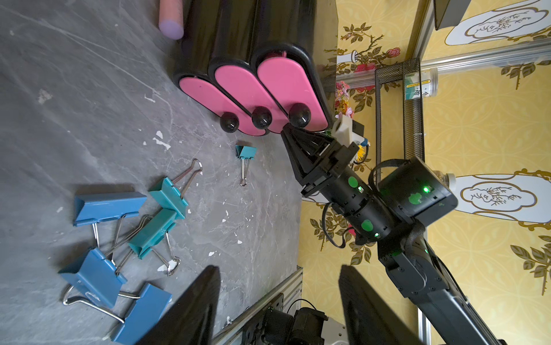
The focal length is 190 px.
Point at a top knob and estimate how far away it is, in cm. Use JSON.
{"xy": [299, 115], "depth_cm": 24.9}
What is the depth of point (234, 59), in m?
0.204
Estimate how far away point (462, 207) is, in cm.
60.5
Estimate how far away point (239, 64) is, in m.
0.205
